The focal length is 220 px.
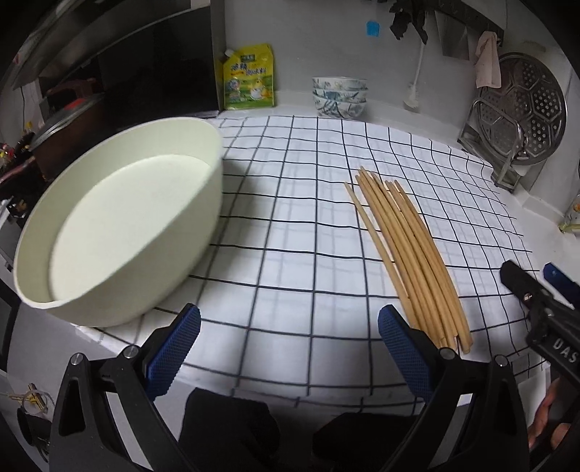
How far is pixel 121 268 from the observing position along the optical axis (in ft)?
0.322

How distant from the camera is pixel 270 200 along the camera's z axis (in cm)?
25.0

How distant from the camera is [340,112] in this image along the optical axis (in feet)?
1.243

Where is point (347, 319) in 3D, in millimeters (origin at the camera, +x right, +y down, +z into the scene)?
(46, 60, 166)

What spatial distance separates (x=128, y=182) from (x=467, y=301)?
1.448ft

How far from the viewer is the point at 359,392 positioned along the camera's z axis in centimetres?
12.7

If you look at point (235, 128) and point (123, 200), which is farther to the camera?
point (235, 128)

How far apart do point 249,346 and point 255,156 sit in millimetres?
263

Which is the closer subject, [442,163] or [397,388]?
[397,388]

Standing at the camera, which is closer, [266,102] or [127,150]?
[127,150]

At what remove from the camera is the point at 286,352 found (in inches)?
5.76

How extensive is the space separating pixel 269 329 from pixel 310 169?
220 mm

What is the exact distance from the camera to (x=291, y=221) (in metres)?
0.231

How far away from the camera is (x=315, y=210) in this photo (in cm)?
24.2

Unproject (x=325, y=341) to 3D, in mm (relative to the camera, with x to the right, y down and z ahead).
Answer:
(27, 73, 153)

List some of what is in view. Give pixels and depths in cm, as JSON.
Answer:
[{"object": "cream basin", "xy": [120, 225], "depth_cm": 19.3}]

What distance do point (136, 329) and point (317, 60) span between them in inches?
23.53

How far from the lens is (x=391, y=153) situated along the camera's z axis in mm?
344
